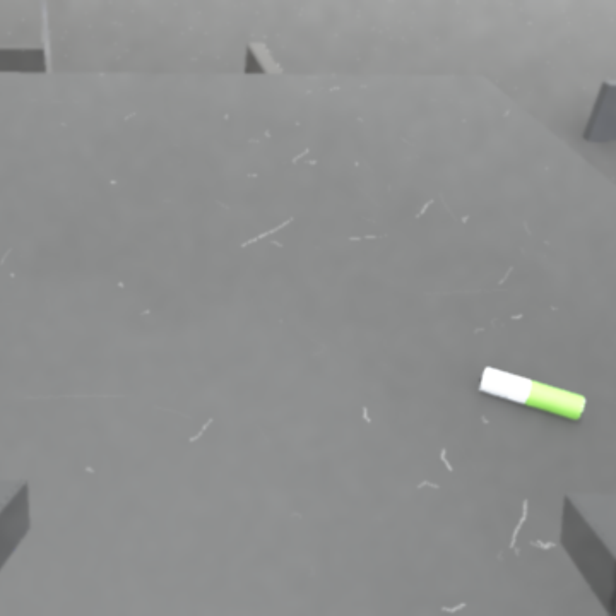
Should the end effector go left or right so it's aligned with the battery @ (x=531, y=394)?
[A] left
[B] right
B
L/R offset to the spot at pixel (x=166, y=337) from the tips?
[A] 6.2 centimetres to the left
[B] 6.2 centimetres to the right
A
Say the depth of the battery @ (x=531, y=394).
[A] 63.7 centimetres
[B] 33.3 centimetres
B
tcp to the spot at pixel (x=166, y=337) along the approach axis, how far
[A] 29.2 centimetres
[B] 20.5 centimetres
B
